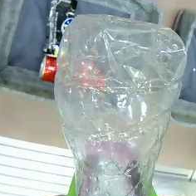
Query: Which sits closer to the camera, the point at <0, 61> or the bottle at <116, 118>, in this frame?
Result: The bottle at <116, 118>
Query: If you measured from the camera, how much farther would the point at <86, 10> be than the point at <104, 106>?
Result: 46.1 cm
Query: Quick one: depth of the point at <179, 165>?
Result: 71.0 cm
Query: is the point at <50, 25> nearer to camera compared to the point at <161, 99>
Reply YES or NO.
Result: NO
